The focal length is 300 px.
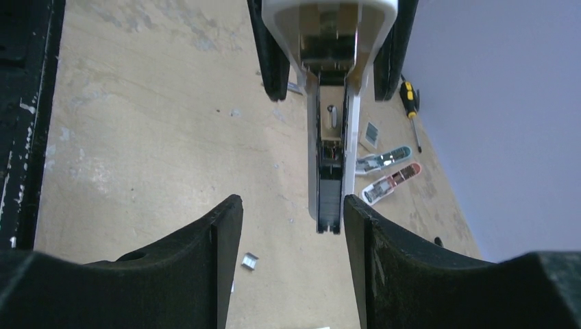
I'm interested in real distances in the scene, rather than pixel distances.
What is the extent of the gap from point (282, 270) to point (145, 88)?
0.243m

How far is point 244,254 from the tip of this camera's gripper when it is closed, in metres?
0.172

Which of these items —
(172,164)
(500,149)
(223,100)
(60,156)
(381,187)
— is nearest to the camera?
(60,156)

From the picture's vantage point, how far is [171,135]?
1.016 ft

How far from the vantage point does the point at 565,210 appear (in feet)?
1.749

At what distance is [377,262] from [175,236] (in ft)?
0.202

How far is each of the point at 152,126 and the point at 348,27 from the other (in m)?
0.280

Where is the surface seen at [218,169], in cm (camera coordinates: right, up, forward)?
(-8.5, 0.0, 32.5)

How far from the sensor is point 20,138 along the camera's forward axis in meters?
0.228

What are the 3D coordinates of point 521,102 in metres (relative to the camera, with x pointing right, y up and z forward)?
(0.459, 0.136, 0.598)

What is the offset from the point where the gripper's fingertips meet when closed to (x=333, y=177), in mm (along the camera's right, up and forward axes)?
(22, 11, 13)

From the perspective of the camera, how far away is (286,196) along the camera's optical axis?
0.365 m

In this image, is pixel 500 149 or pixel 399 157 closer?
pixel 399 157

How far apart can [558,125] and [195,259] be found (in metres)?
0.708

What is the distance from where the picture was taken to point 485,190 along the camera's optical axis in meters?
0.638

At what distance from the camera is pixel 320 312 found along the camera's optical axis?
1.050 feet

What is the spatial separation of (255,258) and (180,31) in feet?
0.988

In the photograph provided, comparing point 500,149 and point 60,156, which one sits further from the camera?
point 500,149

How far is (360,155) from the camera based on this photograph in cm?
50.4

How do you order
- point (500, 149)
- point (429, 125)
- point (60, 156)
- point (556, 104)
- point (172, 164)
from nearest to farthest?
point (60, 156) < point (172, 164) < point (556, 104) < point (500, 149) < point (429, 125)

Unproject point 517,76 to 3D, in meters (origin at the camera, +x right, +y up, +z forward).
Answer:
(0.458, 0.192, 0.608)

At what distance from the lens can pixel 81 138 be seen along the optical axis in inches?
10.07

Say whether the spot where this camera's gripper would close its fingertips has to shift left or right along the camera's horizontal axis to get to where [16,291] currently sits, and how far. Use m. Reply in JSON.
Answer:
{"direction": "left", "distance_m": 0.030}

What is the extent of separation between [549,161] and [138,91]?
694mm

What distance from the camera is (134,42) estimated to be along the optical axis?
33.3 cm

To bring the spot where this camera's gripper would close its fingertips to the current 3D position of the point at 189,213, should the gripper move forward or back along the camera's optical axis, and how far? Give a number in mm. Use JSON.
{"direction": "forward", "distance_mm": 134}

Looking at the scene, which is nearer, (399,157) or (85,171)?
(85,171)
